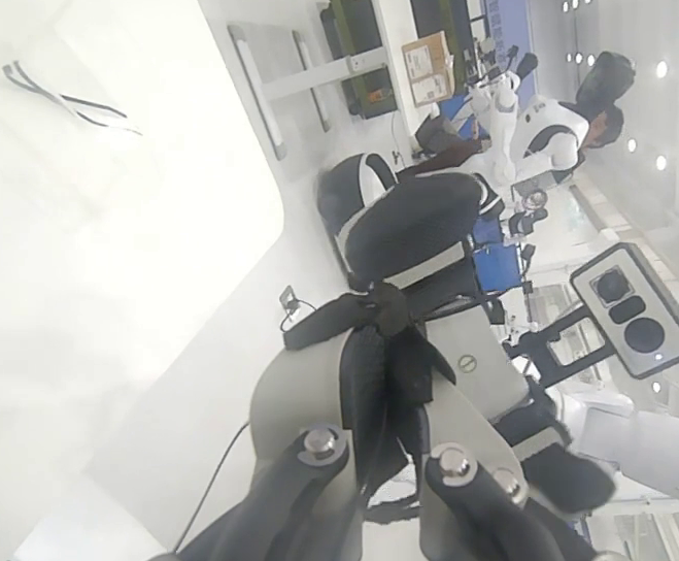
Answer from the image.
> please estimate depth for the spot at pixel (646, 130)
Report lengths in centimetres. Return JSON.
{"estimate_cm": 603.1}
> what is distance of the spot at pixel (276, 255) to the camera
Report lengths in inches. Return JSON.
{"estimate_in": 75.7}
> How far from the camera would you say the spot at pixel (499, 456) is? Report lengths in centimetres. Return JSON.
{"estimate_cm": 8.9}
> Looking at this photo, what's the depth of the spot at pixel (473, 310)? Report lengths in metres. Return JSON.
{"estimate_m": 0.201}
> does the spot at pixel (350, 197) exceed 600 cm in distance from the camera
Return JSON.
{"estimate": false}
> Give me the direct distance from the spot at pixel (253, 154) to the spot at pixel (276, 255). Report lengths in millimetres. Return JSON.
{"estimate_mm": 1386}
